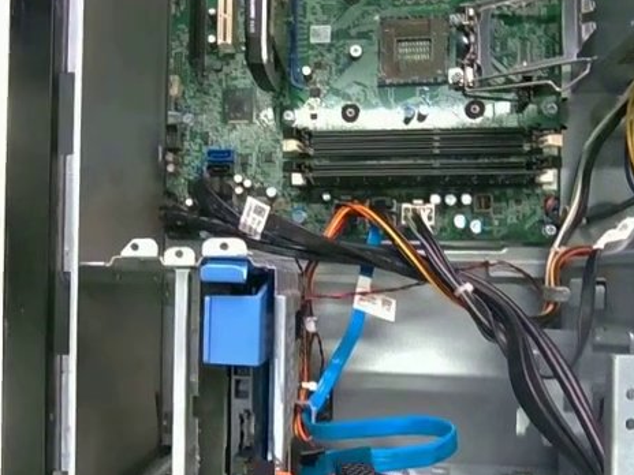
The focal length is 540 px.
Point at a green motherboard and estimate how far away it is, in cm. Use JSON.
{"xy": [353, 108], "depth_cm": 33.9}
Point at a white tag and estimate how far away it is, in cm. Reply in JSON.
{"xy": [256, 210], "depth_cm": 27.6}
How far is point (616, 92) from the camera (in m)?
0.32
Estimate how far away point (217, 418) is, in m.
0.21
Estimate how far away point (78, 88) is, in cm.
20.7
